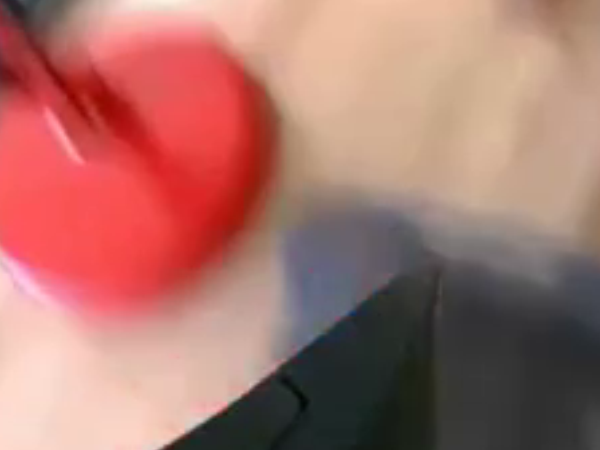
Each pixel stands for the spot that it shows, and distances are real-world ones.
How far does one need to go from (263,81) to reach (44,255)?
13.0 centimetres

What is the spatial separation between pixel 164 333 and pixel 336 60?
0.153 m

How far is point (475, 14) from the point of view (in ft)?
1.364

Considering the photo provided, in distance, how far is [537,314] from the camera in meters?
0.358

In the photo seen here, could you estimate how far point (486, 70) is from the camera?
0.404 metres

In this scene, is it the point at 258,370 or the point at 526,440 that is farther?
the point at 258,370

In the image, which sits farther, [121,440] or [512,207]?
[121,440]

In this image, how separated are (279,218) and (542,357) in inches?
5.53

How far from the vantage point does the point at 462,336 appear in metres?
0.368

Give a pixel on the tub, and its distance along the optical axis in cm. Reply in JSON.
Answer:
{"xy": [512, 354], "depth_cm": 35.7}

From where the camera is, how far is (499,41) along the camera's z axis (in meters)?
0.406

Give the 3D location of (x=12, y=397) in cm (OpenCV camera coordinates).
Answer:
(-12.8, 7.9, 44.3)

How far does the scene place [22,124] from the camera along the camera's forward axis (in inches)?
18.11

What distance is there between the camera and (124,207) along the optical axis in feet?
1.382

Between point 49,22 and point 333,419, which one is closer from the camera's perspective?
point 333,419

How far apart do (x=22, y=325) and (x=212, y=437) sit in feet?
1.335

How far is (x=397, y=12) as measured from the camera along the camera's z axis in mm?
433

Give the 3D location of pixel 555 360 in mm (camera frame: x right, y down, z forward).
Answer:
(105, 56, 349)
